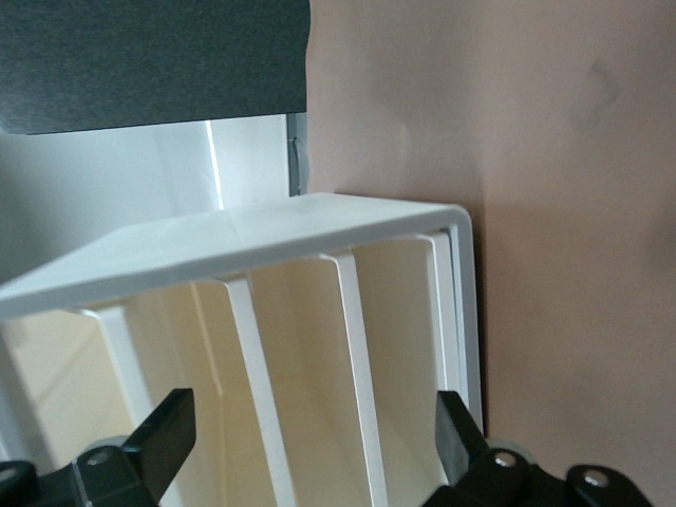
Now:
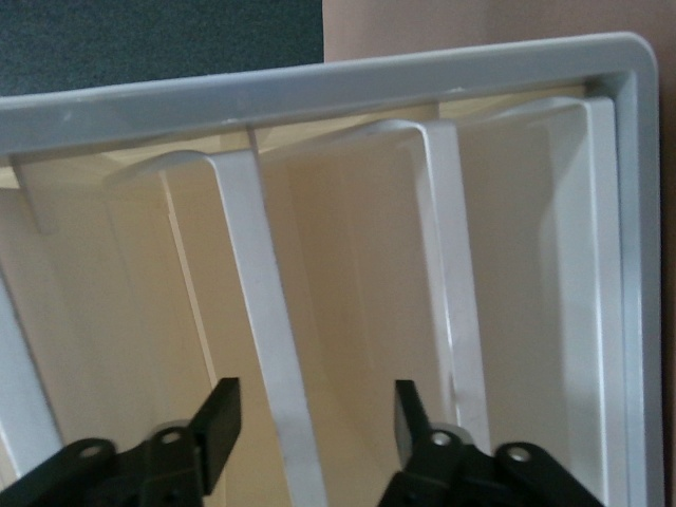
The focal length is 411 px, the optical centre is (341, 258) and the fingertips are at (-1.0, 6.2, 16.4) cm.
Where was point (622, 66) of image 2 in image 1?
[449, 222]
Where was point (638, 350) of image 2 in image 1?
[464, 369]
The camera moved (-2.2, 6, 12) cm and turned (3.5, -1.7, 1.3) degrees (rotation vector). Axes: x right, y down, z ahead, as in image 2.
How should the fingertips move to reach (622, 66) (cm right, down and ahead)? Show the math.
In image 1: (449, 222)
Lens distortion: small
Without the rotation = (449, 222) rotated by (-3.5, 1.7, -1.3) degrees = (461, 244)
Parallax in y = 244 - 66 = 178 px
Pixels from centre = 244 - 258 = -14 px
Depth = (focal length × move down - pixels from centre × move ahead) / parallax = (411 × 6 - (-14) × 12) / 178 = (2466 - (-168)) / 178 = 2634 / 178 = 14.8 cm
Right of the camera ≈ 10.3 cm
Down from the camera ≈ -7.0 cm
From the fingertips = (right, down, depth) - fingertips = (10.3, -7.0, 14.8) - (-1.0, 6.2, 16.4) = (11.3, -13.2, -1.6) cm
Would closing now pinch that exact spot? no
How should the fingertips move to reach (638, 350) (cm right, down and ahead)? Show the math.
In image 1: (464, 369)
Lens distortion: small
Without the rotation = (464, 369) rotated by (-3.5, 1.7, -1.3) degrees = (483, 395)
Parallax in x = 483 - 638 = -155 px
Pixels from centre = 483 - 341 = 142 px
Depth = (focal length × move right - pixels from centre × move ahead) / parallax = (411 × (-2.2) - 142 × 12) / (-155) = (-904.2 - 1704) / (-155) = -2608.2 / (-155) = 16.8 cm
Right of the camera ≈ 12.3 cm
Down from the camera ≈ 3.8 cm
From the fingertips = (right, down, depth) - fingertips = (12.3, 3.8, 16.8) - (-1.0, 6.2, 16.4) = (13.3, -2.4, 0.4) cm
Would closing now pinch that exact spot? no
